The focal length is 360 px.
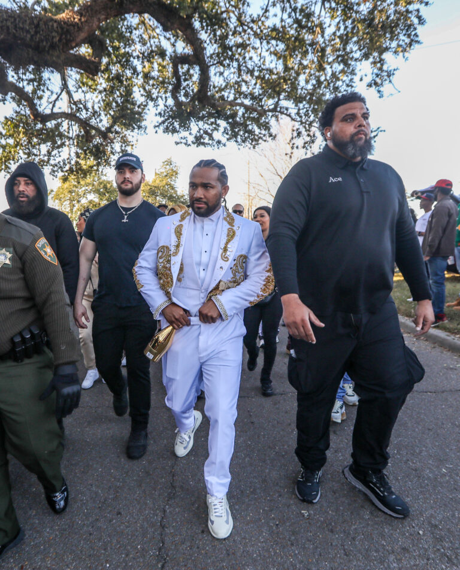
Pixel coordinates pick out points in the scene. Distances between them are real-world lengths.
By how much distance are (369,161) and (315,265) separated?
74 cm

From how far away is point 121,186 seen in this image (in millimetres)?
3037

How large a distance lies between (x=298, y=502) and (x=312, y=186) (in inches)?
76.9

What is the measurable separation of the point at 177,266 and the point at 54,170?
1270 cm

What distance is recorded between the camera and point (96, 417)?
11.1ft

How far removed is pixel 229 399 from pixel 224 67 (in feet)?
38.2

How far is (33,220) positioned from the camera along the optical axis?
3.12m

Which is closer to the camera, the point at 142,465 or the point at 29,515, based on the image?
the point at 29,515

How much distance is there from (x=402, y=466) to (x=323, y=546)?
1.00 m

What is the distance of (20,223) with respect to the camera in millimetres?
2008

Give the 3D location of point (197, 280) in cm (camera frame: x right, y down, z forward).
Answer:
(-21, -3, 239)

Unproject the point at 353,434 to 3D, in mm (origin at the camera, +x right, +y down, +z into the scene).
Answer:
(790, 958, 2275)

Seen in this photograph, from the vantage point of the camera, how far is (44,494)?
2.32 m

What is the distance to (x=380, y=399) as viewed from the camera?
2.06m

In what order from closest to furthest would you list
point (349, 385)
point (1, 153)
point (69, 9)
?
point (349, 385)
point (69, 9)
point (1, 153)

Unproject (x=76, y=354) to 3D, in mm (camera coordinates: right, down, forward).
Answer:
(-891, 403, 2076)

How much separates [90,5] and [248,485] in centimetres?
1128

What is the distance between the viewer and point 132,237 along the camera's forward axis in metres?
2.94

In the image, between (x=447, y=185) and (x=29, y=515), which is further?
(x=447, y=185)

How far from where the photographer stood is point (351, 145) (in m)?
2.10

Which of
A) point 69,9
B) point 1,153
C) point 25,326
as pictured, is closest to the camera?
point 25,326

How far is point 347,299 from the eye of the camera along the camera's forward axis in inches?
80.7
